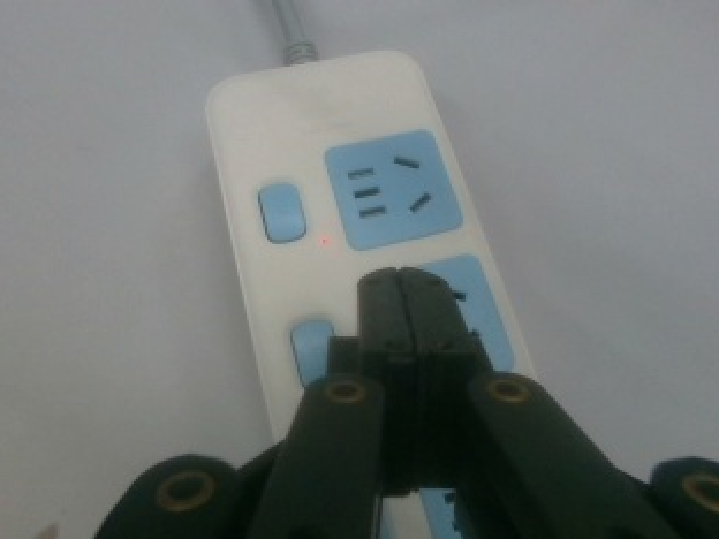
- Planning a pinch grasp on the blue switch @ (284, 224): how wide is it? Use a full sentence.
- The span of the blue switch @ (284, 224) from edge to edge is 1.0cm.
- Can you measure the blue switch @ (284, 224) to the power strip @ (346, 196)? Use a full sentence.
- The direct distance between the blue switch @ (284, 224) and the power strip @ (346, 196) works out to 2.0cm.
